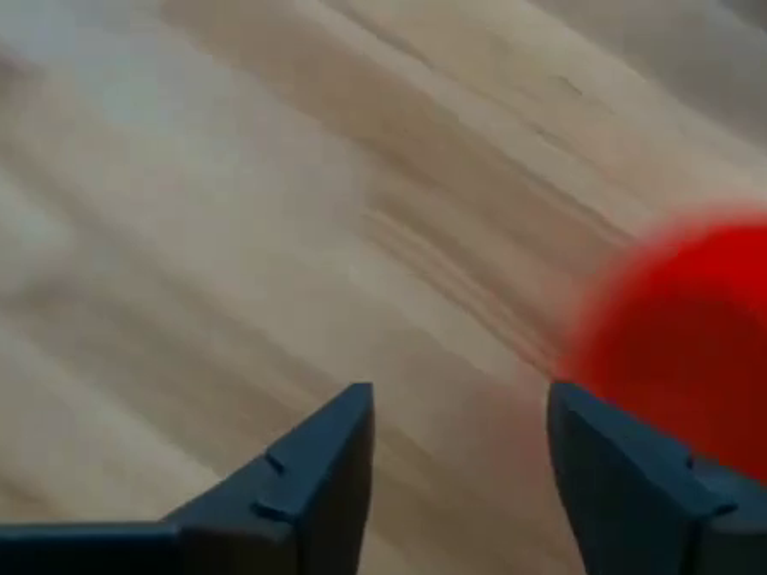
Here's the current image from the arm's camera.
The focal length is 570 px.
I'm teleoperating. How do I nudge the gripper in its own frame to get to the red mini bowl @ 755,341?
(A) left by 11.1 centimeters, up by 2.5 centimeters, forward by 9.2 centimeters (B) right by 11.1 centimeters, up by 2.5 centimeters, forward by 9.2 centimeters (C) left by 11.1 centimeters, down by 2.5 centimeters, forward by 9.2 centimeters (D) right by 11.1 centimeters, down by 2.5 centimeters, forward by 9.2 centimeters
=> D
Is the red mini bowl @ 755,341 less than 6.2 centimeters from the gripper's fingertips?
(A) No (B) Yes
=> A
